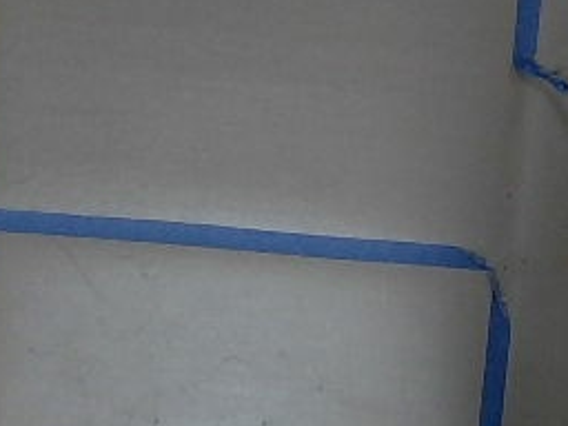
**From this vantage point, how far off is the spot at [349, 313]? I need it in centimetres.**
Maybe 46.0 cm.

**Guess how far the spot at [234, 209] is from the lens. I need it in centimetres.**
Its depth is about 46.6 cm.

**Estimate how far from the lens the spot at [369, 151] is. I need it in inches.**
Roughly 17.9 in from the viewpoint.

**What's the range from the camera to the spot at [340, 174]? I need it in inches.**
Roughly 18.0 in.

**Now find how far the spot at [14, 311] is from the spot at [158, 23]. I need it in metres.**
Estimated: 0.145 m.

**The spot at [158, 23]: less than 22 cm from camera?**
no

